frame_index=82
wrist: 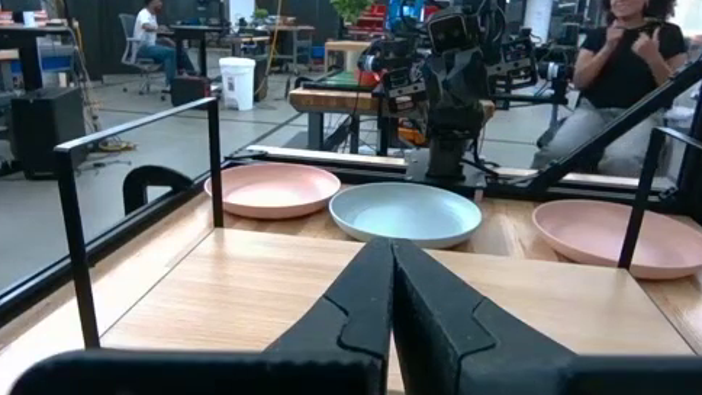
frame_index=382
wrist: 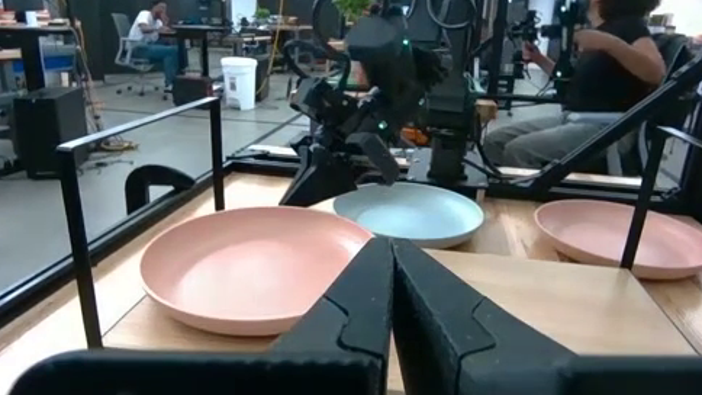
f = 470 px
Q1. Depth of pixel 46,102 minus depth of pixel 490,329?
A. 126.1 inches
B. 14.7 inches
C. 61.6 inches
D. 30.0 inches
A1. A. 126.1 inches

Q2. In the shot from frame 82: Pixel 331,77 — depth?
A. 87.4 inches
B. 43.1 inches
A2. A. 87.4 inches

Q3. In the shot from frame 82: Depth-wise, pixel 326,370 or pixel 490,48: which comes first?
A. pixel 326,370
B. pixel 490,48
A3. A. pixel 326,370

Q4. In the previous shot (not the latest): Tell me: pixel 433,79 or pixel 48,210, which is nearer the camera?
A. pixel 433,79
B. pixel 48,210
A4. A. pixel 433,79

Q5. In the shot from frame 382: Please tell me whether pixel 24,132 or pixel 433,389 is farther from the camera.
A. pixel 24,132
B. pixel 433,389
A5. A. pixel 24,132

